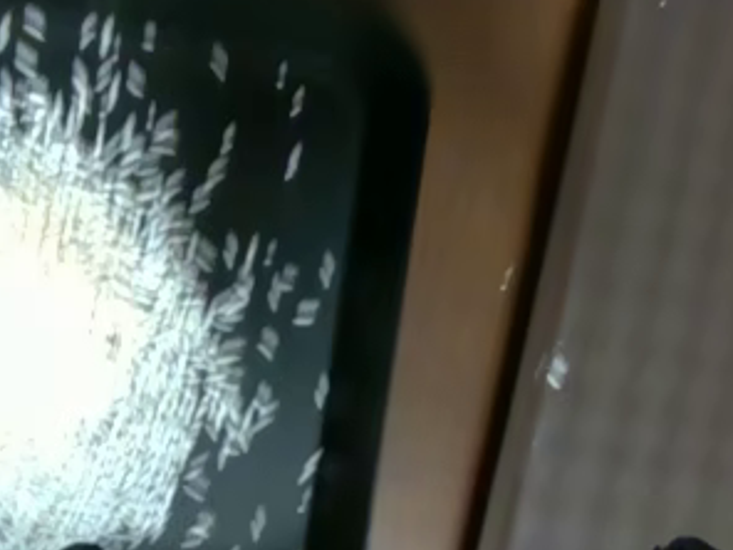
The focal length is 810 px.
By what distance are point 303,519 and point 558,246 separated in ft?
0.375

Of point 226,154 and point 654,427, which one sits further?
point 654,427

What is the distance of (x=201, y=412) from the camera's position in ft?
0.762

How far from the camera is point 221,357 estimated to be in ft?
0.764

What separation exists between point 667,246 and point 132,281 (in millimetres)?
165

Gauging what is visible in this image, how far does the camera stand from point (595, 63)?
25.1cm

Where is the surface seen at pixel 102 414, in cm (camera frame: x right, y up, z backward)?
(-7.5, -4.0, -22.7)

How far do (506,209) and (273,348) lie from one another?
83 millimetres

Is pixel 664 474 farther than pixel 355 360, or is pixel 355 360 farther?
pixel 664 474

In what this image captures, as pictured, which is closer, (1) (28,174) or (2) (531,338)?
(1) (28,174)

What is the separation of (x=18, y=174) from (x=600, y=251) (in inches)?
6.81

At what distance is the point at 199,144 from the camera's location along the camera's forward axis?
230mm

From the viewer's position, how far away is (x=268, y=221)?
0.768ft

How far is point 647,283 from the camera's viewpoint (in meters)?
0.256

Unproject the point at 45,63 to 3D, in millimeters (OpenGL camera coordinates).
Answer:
(-88, 58, -222)

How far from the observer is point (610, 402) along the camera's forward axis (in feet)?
0.837

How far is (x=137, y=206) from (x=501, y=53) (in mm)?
118

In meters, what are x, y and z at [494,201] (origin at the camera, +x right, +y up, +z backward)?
(0.039, 0.022, -0.249)

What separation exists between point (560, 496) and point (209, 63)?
0.557 feet

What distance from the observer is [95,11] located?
222 mm

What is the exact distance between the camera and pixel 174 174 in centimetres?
22.9
